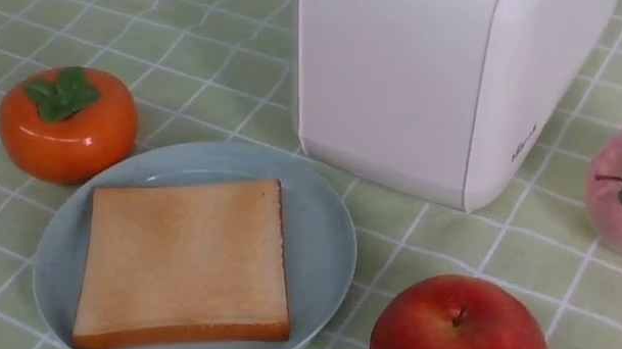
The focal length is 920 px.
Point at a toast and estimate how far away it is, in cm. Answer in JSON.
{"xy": [182, 286], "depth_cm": 50.3}
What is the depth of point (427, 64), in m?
0.459
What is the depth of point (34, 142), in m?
0.579
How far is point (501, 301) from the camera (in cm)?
42.1
